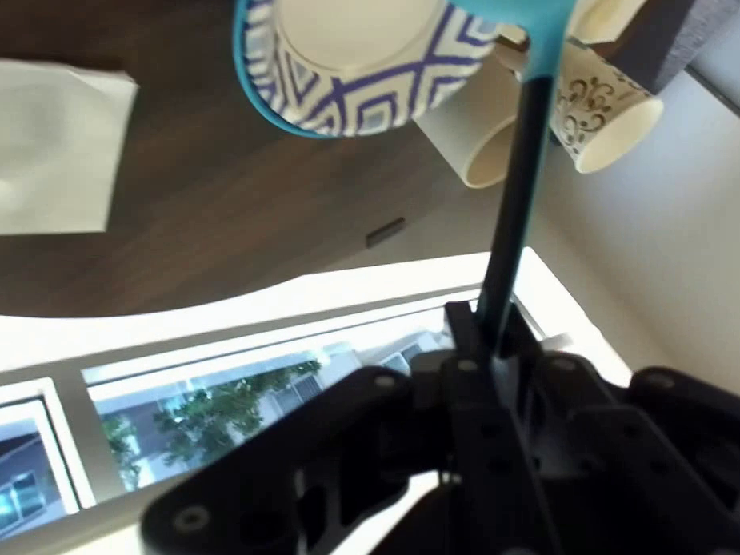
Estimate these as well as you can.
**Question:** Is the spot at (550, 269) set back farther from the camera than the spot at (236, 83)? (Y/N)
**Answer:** Y

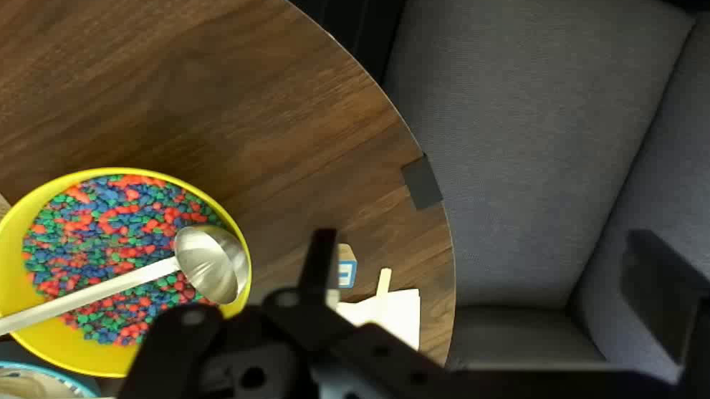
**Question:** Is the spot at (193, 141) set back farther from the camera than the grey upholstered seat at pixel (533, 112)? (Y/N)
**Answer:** N

